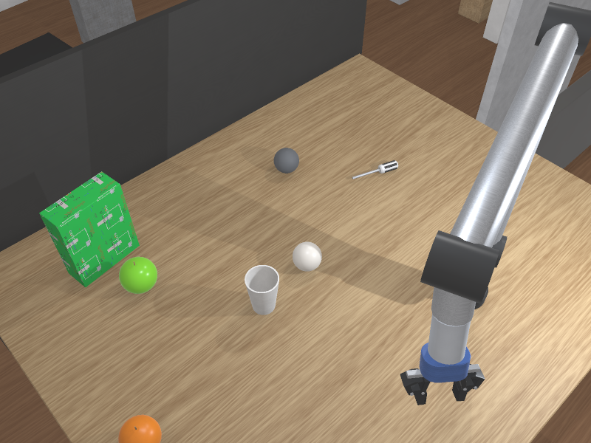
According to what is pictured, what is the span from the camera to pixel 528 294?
129.3cm

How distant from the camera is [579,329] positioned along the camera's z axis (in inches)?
48.56

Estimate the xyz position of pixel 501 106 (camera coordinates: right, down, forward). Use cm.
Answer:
(91.3, -51.0, 259.2)

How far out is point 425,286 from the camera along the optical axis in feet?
4.29

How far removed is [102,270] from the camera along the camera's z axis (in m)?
1.32

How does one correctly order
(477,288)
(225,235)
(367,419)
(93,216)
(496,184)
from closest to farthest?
1. (477,288)
2. (496,184)
3. (367,419)
4. (93,216)
5. (225,235)

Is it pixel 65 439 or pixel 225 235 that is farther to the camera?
pixel 65 439

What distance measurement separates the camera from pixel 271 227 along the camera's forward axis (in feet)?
4.66

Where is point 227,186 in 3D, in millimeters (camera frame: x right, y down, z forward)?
(-177, -91, 1512)

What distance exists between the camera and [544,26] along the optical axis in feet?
2.86

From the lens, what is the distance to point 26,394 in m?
2.04

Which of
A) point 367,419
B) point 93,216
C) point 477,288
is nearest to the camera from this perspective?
point 477,288

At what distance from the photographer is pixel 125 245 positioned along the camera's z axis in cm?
134.1

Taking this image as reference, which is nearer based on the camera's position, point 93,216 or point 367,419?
point 367,419

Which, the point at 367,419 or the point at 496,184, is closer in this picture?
the point at 496,184

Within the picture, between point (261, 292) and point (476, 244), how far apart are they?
589 millimetres

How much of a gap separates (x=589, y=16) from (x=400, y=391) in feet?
2.40

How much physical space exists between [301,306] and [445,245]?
649 millimetres

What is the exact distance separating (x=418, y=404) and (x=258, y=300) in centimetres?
48.3

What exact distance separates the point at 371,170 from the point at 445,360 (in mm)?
851

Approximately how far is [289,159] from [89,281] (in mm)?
566

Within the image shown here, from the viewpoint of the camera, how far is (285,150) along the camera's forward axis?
150.3 cm

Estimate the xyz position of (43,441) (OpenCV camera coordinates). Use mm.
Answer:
(-835, 727, 1933)
